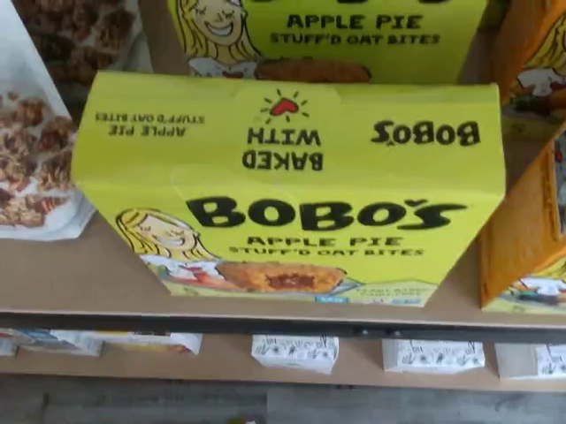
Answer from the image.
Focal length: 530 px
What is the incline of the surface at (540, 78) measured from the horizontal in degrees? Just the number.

86

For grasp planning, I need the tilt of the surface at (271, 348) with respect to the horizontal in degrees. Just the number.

2

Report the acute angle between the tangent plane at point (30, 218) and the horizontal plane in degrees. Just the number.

77

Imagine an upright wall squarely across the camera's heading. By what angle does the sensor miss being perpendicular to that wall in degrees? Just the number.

20

